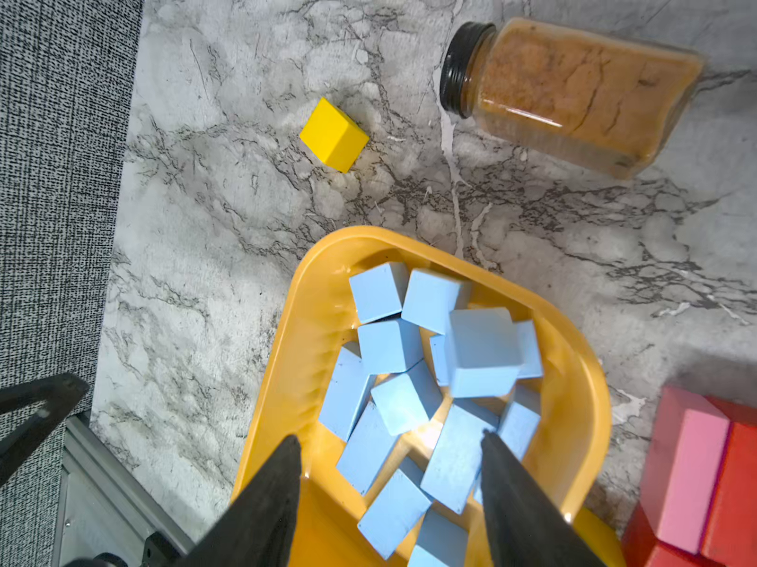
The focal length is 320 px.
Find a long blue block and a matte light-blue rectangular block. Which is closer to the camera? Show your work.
Long blue block: pixel (408, 396), depth: about 19.4 cm
Matte light-blue rectangular block: pixel (370, 445), depth: about 22.0 cm
Comparison: 19.4 < 22.0
Closer: long blue block
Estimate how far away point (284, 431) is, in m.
0.220
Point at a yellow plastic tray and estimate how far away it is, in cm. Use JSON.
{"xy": [319, 322], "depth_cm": 21.0}
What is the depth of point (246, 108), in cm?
29.0
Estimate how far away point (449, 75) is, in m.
0.169
